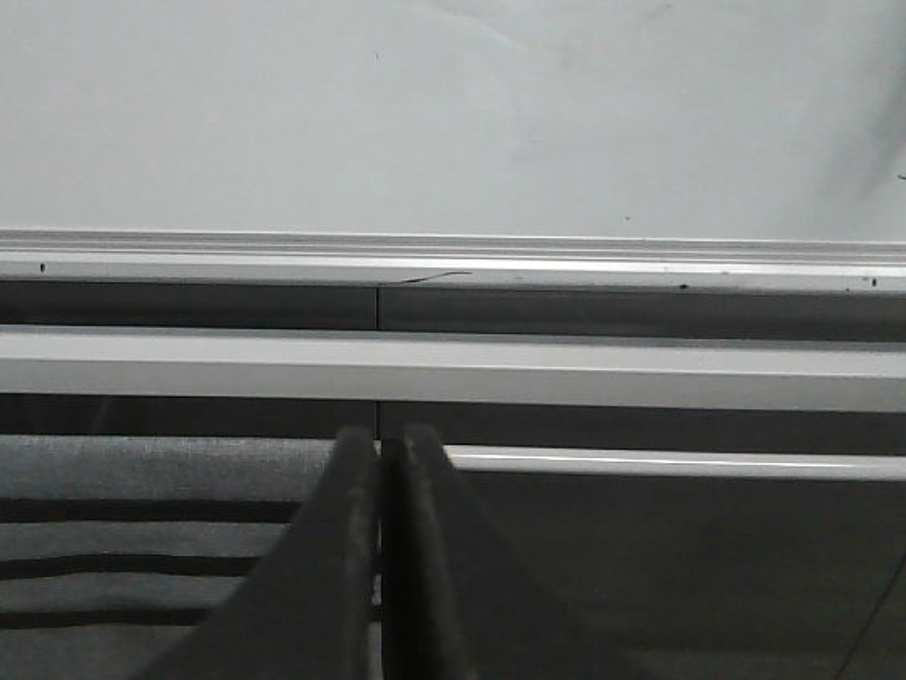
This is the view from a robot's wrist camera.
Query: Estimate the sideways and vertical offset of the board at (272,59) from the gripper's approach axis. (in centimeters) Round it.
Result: Move 3 cm left and 4 cm up.
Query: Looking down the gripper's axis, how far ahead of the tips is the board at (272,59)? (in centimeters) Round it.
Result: Estimated 15 cm.
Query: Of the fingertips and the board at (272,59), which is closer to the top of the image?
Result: The board at (272,59) is closer to the top edge than the fingertips.
